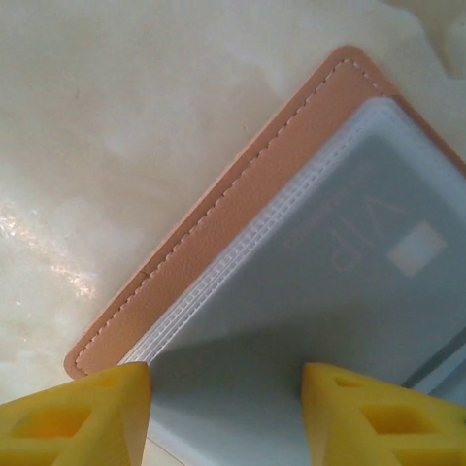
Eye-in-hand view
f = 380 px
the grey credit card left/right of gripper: Right
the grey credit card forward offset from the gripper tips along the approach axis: 5 millimeters
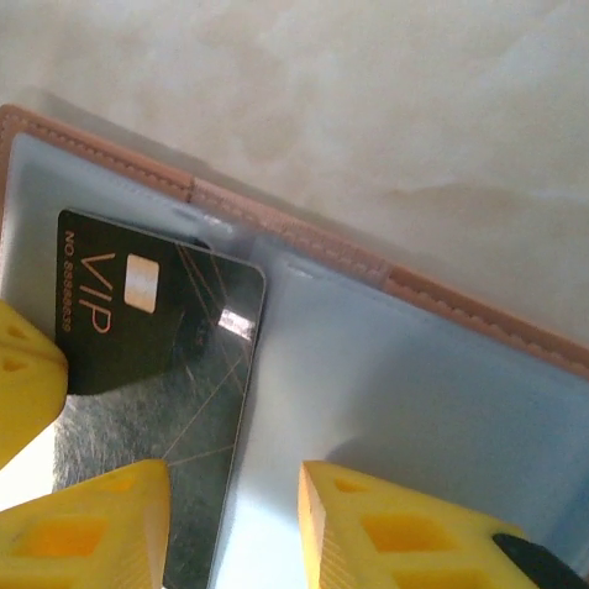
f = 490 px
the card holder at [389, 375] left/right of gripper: Right
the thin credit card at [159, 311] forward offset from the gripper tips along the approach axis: 26 millimeters
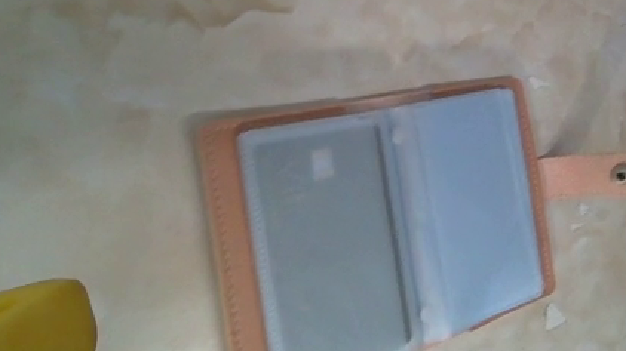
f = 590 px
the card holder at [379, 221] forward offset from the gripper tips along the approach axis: 109 millimeters
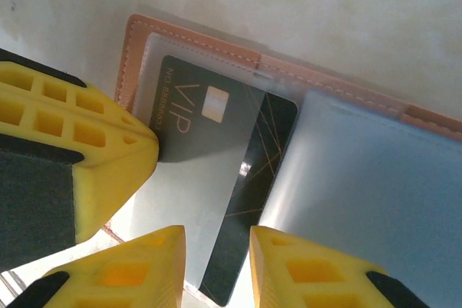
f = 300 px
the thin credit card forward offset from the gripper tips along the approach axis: 32 millimeters
